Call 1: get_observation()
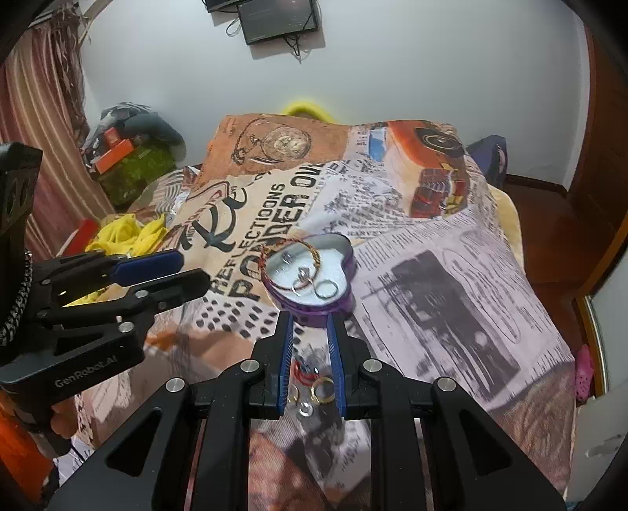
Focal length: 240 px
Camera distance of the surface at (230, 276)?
28.1 cm.
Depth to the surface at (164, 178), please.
101.7 cm.
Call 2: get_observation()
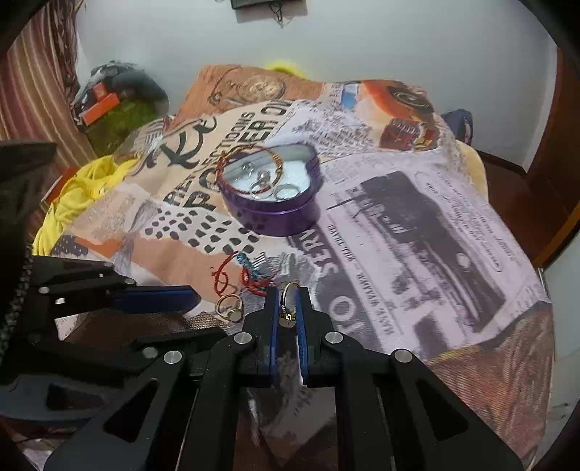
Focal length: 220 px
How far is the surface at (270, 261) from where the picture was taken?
16.2 cm.
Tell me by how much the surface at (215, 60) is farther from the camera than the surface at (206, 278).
90.4 cm.
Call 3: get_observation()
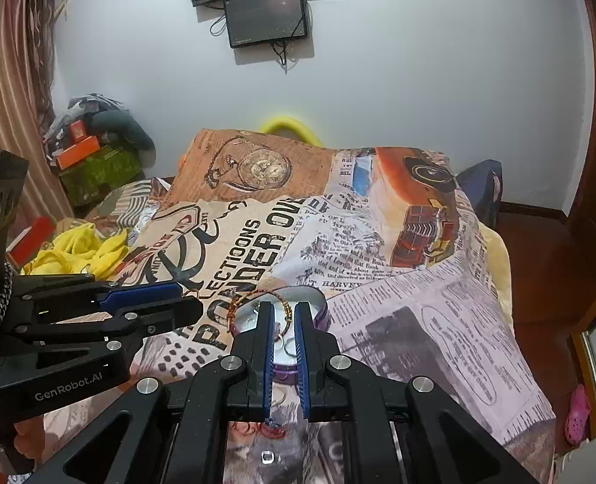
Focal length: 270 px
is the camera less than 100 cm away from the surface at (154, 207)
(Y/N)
Y.
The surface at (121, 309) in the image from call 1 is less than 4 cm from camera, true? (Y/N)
N.
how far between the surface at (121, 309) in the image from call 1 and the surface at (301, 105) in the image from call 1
143.2 cm.
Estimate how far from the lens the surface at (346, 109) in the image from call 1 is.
118.4 cm.
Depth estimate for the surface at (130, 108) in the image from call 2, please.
111.6 cm.
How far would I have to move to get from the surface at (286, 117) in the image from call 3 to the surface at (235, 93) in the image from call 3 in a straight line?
31.9 cm.
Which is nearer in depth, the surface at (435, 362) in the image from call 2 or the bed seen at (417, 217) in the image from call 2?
The surface at (435, 362) in the image from call 2.
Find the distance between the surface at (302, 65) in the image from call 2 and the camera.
103.9 cm.
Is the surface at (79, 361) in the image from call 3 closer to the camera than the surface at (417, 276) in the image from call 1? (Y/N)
Y.
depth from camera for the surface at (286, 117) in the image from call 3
132.3 cm.
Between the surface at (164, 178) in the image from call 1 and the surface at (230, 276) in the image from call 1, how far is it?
105.1 cm.
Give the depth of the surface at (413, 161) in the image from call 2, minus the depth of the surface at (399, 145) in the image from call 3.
-109.3 cm.
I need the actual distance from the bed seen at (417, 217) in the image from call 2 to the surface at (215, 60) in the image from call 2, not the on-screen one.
155.9 cm.
